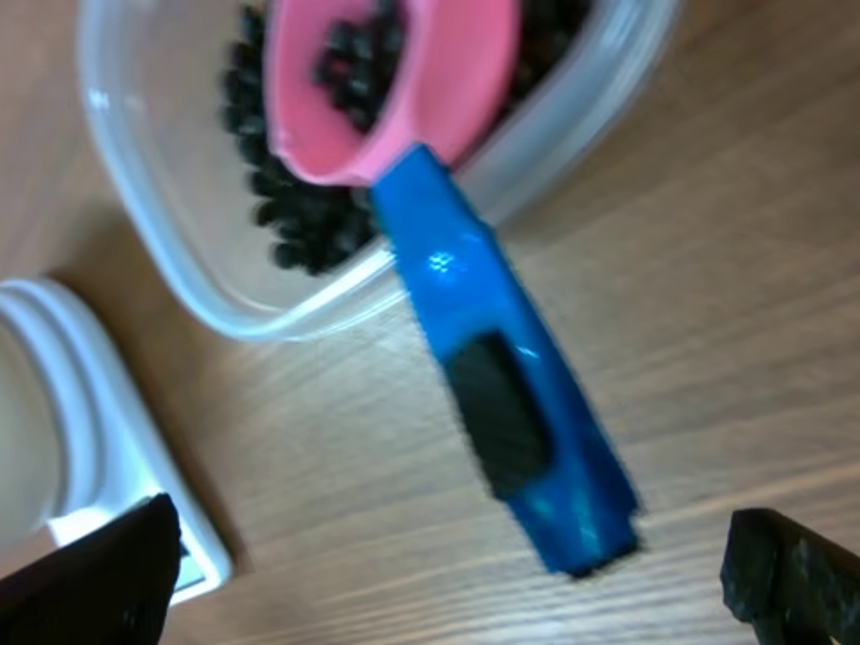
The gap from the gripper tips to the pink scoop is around 9.6 centimetres.
